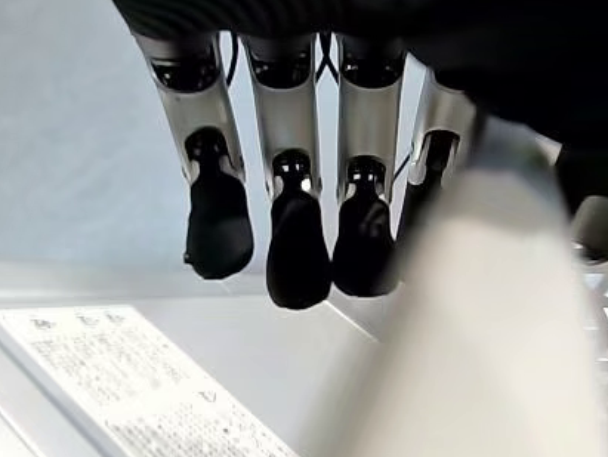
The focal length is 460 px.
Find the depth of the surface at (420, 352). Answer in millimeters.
Roughly 78mm
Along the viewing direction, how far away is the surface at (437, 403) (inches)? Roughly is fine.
Roughly 3in
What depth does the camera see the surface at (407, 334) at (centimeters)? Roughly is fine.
Roughly 8cm
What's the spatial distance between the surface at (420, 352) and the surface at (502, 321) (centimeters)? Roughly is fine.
Roughly 2cm
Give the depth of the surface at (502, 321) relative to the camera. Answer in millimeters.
Roughly 85mm
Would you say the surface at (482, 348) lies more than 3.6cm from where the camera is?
Yes
